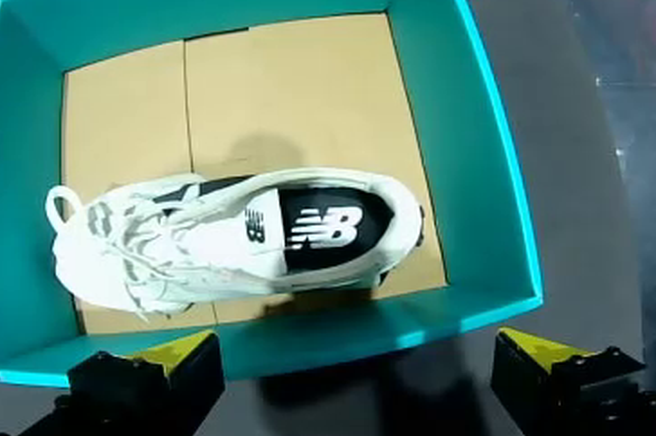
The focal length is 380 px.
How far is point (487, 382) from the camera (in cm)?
33.6
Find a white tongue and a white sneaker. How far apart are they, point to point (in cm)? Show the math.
White tongue: pixel (247, 240), depth ≈ 22.1 cm
White sneaker: pixel (172, 244), depth ≈ 22.9 cm
Gap in the image plane ≈ 5.6 cm
Depth gap = 22.9 - 22.1 = 0.8 cm
Straight-line distance = sqrt(gap in the image plane^2 + depth gap^2) = sqrt(5.6^2 + 0.8^2) = 5.7 cm
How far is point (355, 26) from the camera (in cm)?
36.3
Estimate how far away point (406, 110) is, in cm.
35.9
